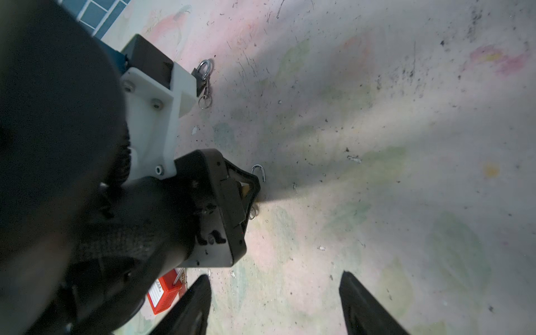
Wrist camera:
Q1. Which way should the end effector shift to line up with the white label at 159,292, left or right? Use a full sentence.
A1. The white label at 159,292 lies to the gripper's left.

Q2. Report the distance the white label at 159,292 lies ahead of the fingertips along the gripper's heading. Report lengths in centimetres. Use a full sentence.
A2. Along the tool axis, the white label at 159,292 sits beyond the tool tip by 9.9 cm.

